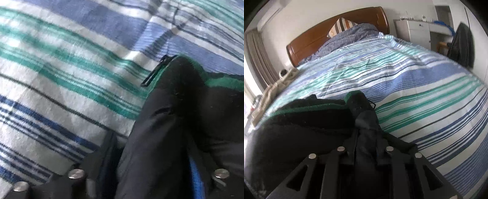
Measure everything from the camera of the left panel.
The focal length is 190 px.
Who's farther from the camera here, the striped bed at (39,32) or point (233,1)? Comparing the striped bed at (39,32) with point (233,1), the object at greater depth is point (233,1).
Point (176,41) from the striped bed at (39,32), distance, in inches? The estimated distance from the striped bed at (39,32) to point (176,41) is 5.3 inches.
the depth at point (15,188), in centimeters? From the lens, point (15,188) is about 6.9 centimeters away.
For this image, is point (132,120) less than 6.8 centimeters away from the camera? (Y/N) N.
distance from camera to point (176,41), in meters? The depth of point (176,41) is 0.189 meters.
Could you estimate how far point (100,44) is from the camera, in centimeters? The camera sees point (100,44) at a depth of 15.4 centimeters.
